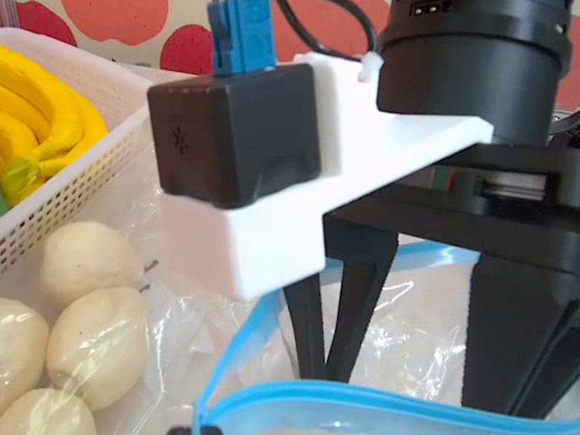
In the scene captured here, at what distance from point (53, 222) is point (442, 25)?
1.187 feet

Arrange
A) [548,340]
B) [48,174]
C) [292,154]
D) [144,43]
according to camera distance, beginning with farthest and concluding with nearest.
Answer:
[144,43]
[48,174]
[548,340]
[292,154]

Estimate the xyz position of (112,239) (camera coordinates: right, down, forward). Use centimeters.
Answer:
(-15.3, 1.7, 40.4)

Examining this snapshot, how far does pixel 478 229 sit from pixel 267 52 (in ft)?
0.27

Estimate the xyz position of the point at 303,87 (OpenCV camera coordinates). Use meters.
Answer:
(0.002, -0.025, 0.099)

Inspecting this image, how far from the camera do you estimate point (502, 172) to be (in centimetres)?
14.9

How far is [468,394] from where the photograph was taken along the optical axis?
16.2 cm

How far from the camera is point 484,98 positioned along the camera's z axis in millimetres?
149

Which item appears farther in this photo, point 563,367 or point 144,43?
point 144,43

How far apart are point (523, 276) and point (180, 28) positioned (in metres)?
0.71

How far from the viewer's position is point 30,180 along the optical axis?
39.5 centimetres

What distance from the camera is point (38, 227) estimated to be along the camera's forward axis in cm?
38.2

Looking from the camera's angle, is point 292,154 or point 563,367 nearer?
point 292,154

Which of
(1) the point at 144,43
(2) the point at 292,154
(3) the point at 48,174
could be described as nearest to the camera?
(2) the point at 292,154

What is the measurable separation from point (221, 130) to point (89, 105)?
47.3 cm

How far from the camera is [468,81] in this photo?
149mm

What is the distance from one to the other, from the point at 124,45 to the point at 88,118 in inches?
13.62

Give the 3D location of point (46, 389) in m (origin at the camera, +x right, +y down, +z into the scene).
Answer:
(-0.162, 0.107, 0.311)

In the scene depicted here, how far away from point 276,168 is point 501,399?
10.0 centimetres

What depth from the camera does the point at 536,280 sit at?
0.14 meters

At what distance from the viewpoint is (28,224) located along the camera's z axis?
36.4cm

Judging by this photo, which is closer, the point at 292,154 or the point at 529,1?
the point at 292,154

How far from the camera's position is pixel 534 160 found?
0.472 ft
